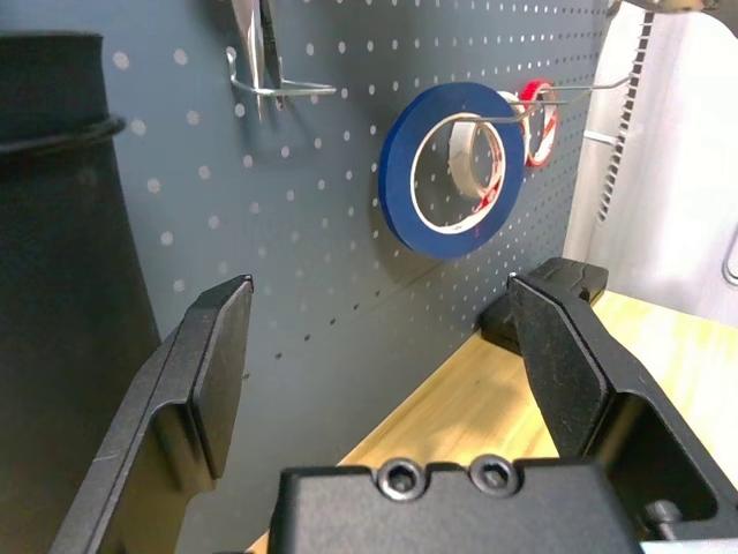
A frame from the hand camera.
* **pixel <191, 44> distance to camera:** 19 cm
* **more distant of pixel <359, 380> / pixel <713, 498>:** pixel <359, 380>
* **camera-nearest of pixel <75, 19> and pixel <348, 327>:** pixel <75, 19>
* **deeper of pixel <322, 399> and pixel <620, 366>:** pixel <322, 399>
